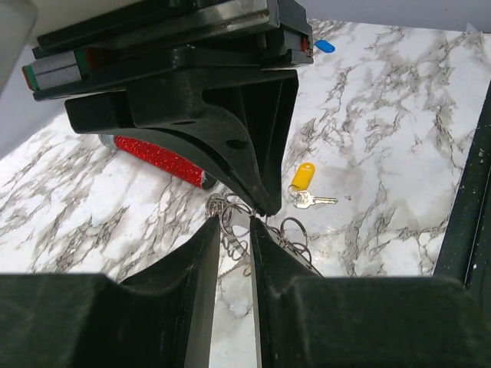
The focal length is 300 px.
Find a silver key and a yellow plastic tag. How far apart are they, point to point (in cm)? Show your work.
Silver key: pixel (304, 199), depth ≈ 38.0 cm
Yellow plastic tag: pixel (304, 175), depth ≈ 39.9 cm
Offset across the image ≈ 3.1 cm
Depth offset = 39.9 - 38.0 = 1.9 cm
Total distance = √(offset across the image² + depth offset²) = √(3.1² + 1.9²) = 3.6 cm
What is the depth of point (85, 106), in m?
0.088
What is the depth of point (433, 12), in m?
0.570
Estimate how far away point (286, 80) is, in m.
0.152
